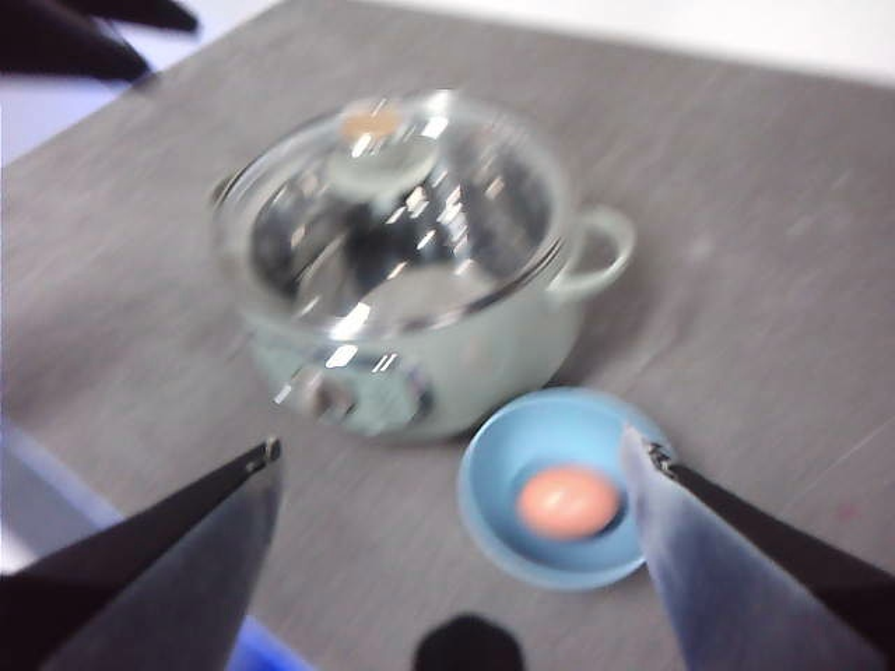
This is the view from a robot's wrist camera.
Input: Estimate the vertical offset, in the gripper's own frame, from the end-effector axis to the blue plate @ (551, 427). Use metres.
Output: down 0.132 m
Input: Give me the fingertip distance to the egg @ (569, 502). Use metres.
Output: 0.259 m
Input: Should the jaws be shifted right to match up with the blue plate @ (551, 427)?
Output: yes
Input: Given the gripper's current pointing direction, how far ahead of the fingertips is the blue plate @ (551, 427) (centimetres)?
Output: 24.4 cm
